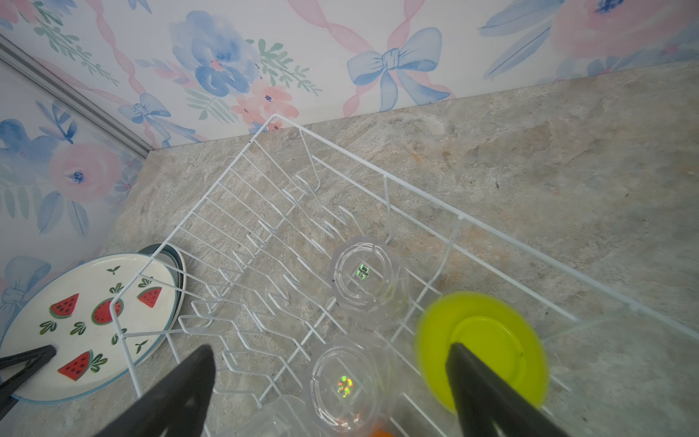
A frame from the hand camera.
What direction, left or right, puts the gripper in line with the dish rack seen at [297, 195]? Left!
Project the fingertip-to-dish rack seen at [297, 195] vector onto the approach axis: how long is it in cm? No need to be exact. I'd say 35 cm.
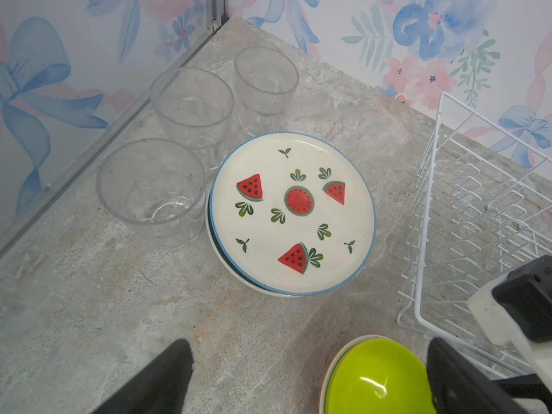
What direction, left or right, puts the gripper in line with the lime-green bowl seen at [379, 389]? Right!
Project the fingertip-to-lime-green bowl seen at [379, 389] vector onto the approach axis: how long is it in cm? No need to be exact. I'd say 9 cm.
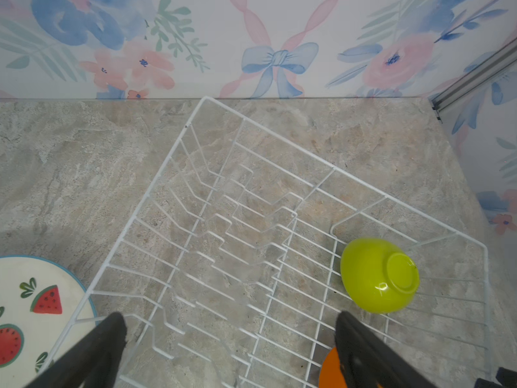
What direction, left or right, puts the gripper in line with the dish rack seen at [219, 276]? Left!
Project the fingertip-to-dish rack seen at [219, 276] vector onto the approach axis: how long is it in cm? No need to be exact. I'd say 19 cm.
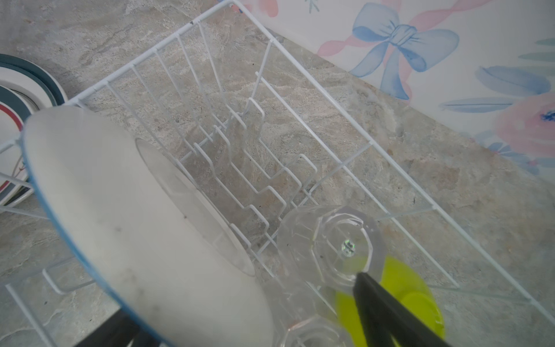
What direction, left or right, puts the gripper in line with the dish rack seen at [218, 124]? Left!
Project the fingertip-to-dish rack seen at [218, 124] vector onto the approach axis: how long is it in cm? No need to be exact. I'd say 23 cm.
